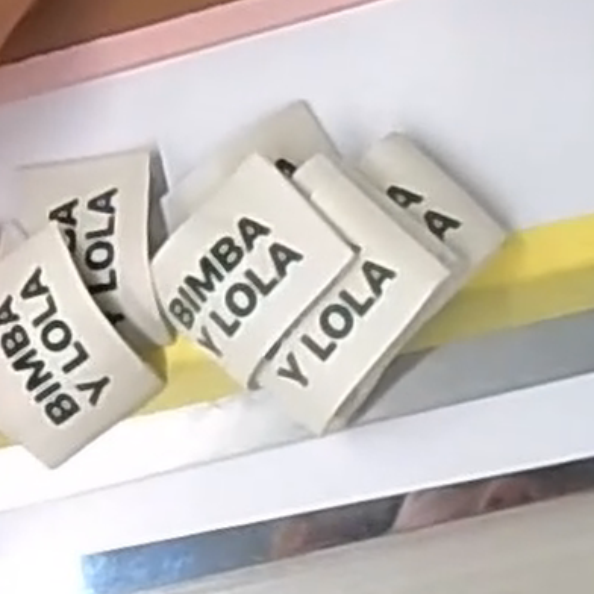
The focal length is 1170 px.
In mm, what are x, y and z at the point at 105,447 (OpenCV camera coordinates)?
(-53, 41, 320)

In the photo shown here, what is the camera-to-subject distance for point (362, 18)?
0.318m

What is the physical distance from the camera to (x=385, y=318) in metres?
0.284

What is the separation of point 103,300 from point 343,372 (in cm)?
6.9

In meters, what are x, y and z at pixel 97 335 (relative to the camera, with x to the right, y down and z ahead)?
(-0.053, 0.010, 0.308)

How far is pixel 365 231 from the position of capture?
11.27 inches

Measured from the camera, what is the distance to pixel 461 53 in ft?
1.022

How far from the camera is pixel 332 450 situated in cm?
31.6

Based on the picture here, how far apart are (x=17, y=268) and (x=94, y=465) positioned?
58mm

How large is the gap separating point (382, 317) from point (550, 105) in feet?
0.250

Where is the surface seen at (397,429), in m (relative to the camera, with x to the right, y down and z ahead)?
(0.027, 0.036, 0.317)

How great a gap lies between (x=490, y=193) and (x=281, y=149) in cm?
5.7

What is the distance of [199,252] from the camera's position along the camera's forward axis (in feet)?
0.988

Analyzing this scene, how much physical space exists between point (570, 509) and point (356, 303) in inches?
3.42

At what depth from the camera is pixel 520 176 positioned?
12.14 inches

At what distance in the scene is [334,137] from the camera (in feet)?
1.027

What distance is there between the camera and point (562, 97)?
30.8cm
